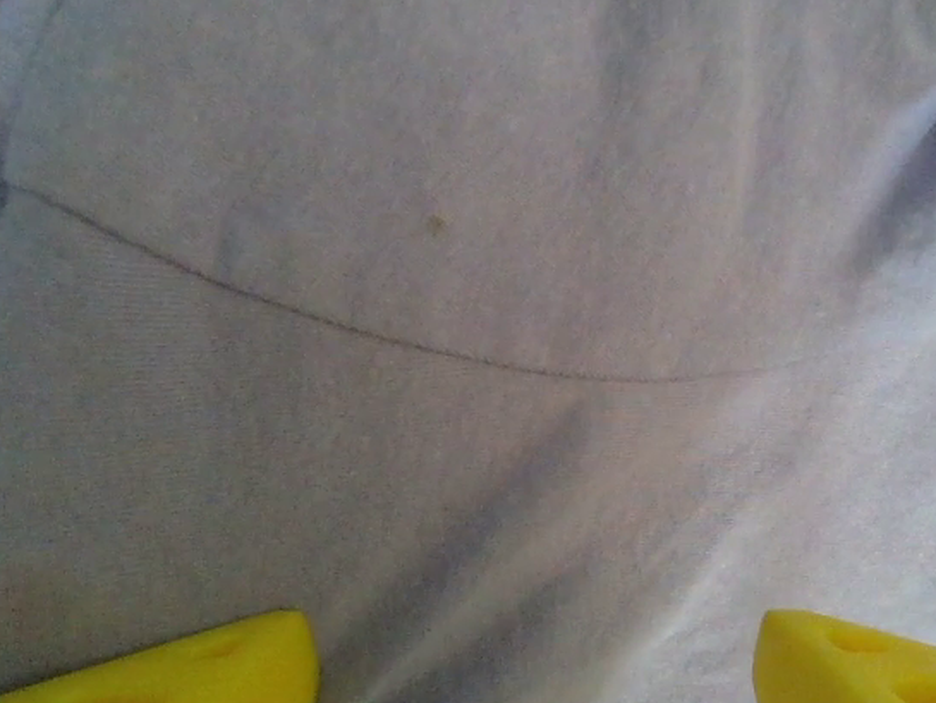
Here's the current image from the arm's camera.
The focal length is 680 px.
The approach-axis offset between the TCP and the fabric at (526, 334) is 3.1 centimetres.
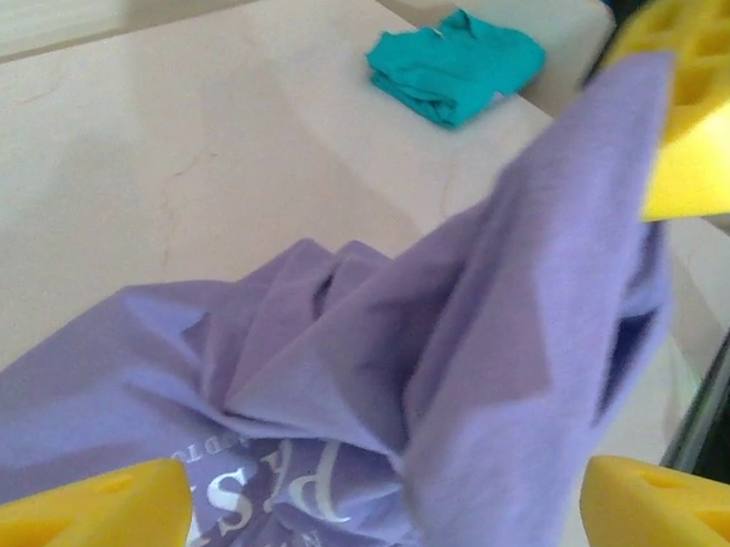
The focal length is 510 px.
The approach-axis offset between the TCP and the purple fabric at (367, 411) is 8.6 centimetres.
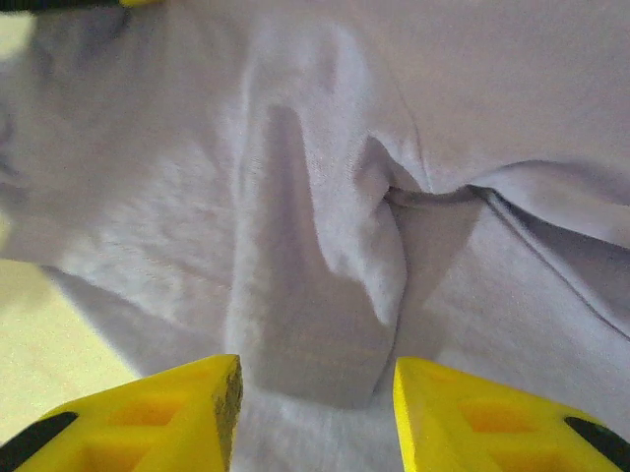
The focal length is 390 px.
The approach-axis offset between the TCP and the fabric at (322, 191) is 7.3 centimetres.
